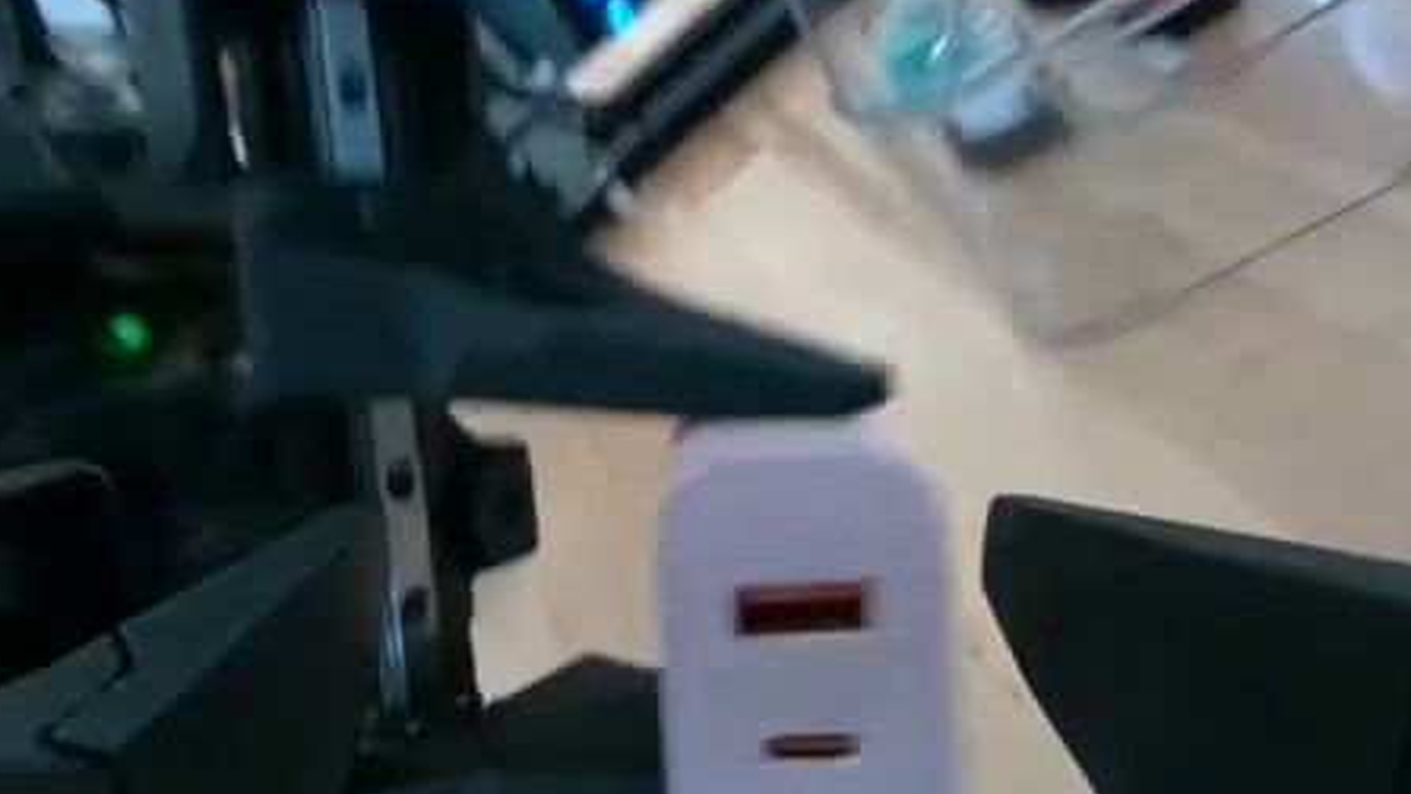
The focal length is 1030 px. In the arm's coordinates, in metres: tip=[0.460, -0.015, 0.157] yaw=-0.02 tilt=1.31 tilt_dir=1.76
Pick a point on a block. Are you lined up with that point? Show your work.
Block: pixel (805, 643)
Spot straight below the gripper: below the image
Offset right in the image ≈ 0.007 m
Offset up in the image ≈ -0.013 m (as if seen from straight overhead; perspective puts the point's pixel above the landing spot)
Image right, in the arm's axes = (cos(yaw), sin(yaw)) = (cos(-0.02), sin(-0.02)) = (1.000, -0.020)
Image up, in the arm's axes = (-sin(yaw), cos(yaw)) = (0.020, 1.000)
Move = offset right × image right + offset up × image up = 0.007 × (1.000, -0.020) + (-0.013) × (0.020, 1.000) = (0.007, -0.013) m
Target = tip + move = (0.460, -0.015) + (0.007, -0.013) = (0.467, -0.028) m
Distance to move = √(0.007² + (-0.013)²) = 0.015 m
Lined up (within 0.02 m)? 0.015 < 0.02, so yes
